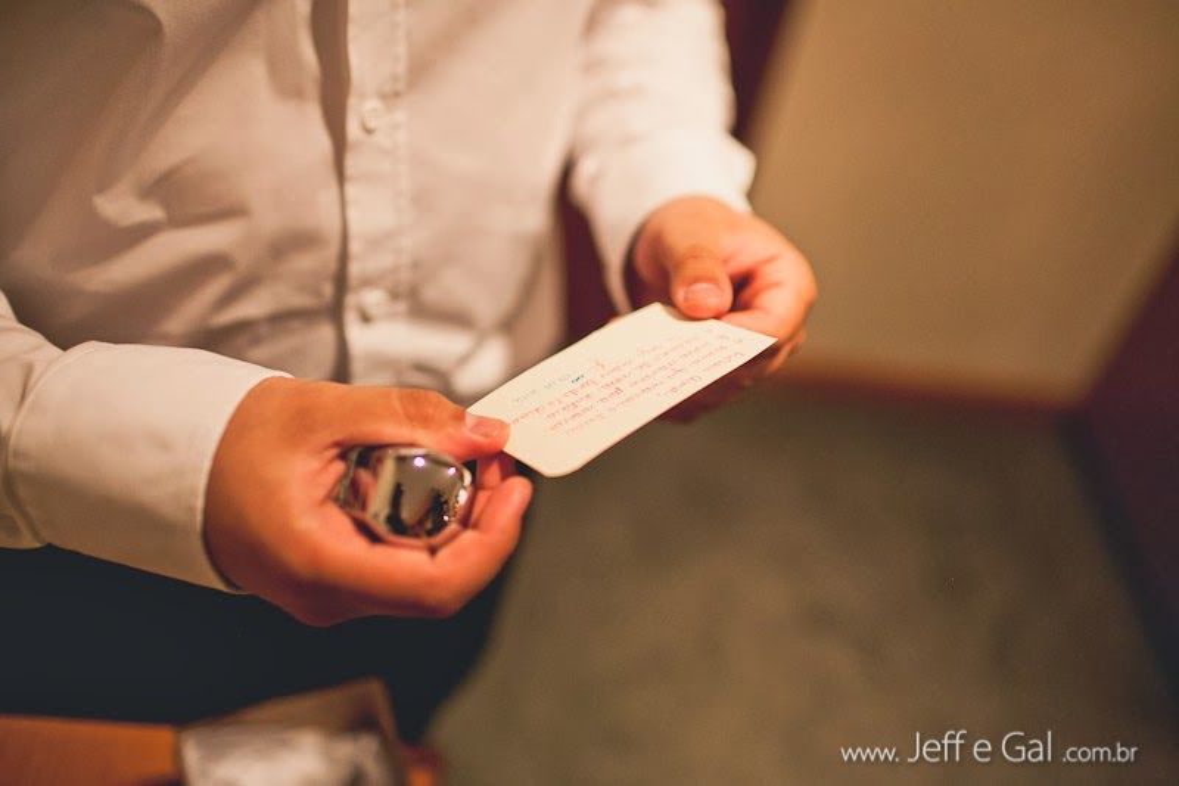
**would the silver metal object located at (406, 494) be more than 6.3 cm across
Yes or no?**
No

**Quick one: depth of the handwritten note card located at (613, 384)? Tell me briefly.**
Looks like 35.1 cm.

